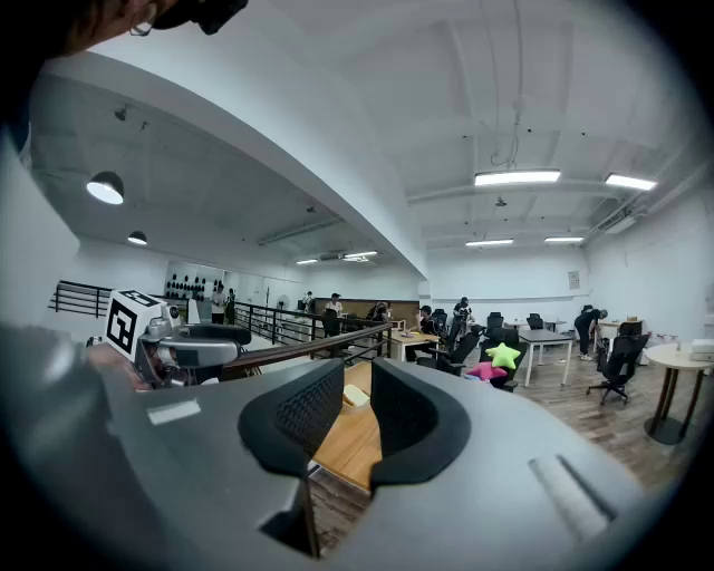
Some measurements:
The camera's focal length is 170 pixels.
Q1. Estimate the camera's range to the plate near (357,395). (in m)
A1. Looks like 0.77 m.

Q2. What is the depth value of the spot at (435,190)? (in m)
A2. About 3.09 m.

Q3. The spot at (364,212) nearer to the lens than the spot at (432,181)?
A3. Yep

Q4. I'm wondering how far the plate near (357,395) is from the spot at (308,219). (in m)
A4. Somewhere around 4.60 m.

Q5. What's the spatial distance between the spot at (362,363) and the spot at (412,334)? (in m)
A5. That's roughly 1.77 m.

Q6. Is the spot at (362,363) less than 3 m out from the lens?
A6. Yep

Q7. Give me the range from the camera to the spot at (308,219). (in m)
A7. Estimated at 4.51 m.

